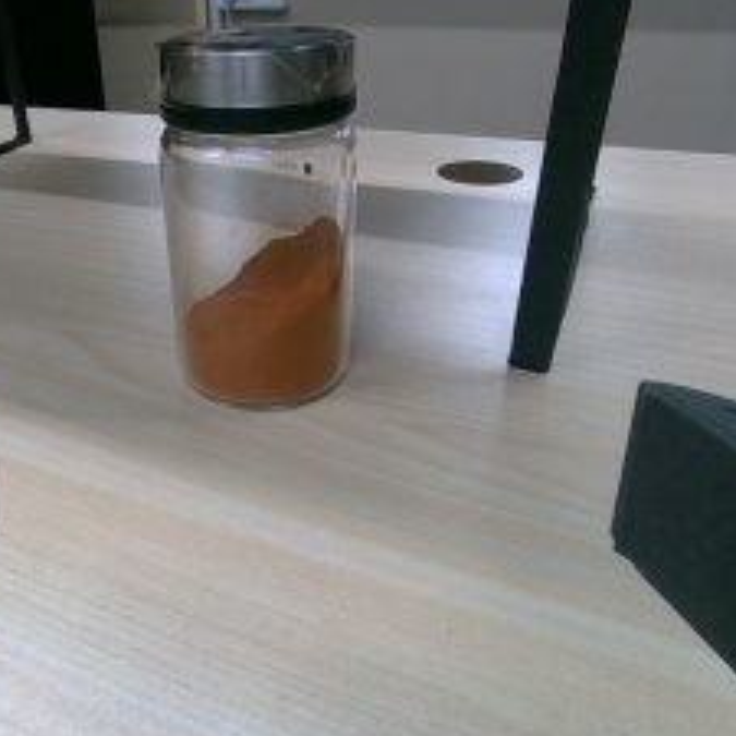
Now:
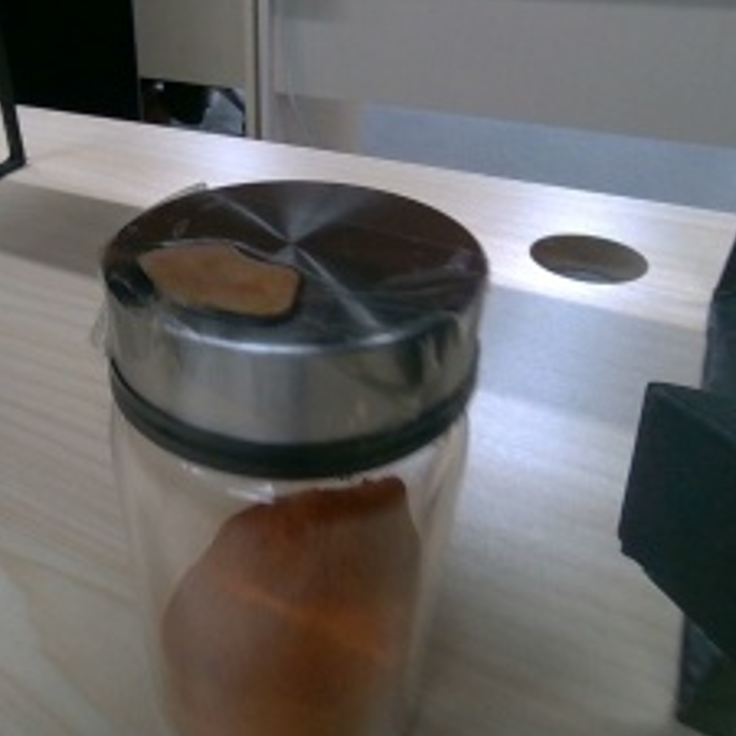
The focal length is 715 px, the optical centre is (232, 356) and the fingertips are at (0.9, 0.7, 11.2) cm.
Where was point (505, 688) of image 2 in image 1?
[402, 361]
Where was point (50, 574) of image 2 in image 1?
[101, 337]
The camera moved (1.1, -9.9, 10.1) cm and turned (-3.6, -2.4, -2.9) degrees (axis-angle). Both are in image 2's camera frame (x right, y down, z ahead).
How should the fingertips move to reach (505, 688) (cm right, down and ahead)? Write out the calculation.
Match in image 1: (402, 361)
Lens distortion: small
With the camera's turn undone = (402, 361) rotated by (3.6, 2.4, 2.9) degrees = (435, 325)
Shift in y = 325 - 688 = -363 px
Pixels from centre = 325 - 356 = -31 px
Depth = (focal length * move down - pixels from centre * move ahead) / shift = (715 * (-9.9) - (-31) * 10.1) / (-363) = (-7078.5 - (-313.1)) / (-363) = -6765.4 / (-363) = 18.6 cm
Right of the camera = (x - centre x) * depth / focal length = (505 - 232) * 18.6 / 715 = 7.1 cm
Down from the camera = (y - centre y) * depth / focal length = (688 - 356) * 18.6 / 715 = 8.6 cm
Offset = (right, down, depth) - fingertips = (7.1, 8.6, 18.6) - (0.9, 0.7, 11.2) = (6.2, 7.9, 7.4) cm
Would the fingertips close on that exact spot? no
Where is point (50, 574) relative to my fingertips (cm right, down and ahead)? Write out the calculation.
Match in image 1: (101, 337)
Lens distortion: small
With the camera's turn undone = (101, 337) rotated by (3.6, 2.4, 2.9) degrees = (134, 286)
Shift in y = 286 - 574 = -288 px
Pixels from centre = 286 - 356 = -70 px
Depth = (focal length * move down - pixels from centre * move ahead) / shift = (715 * (-9.9) - (-70) * 10.1) / (-288) = (-7078.5 - (-707)) / (-288) = -6371.5 / (-288) = 22.1 cm
Right of the camera = (x - centre x) * depth / focal length = (50 - 232) * 22.1 / 715 = -5.6 cm
Down from the camera = (y - centre y) * depth / focal length = (574 - 356) * 22.1 / 715 = 6.7 cm
Offset = (right, down, depth) - fingertips = (-5.6, 6.7, 22.1) - (0.9, 0.7, 11.2) = (-6.5, 6.0, 10.9) cm
Would the fingertips close on that exact spot? no
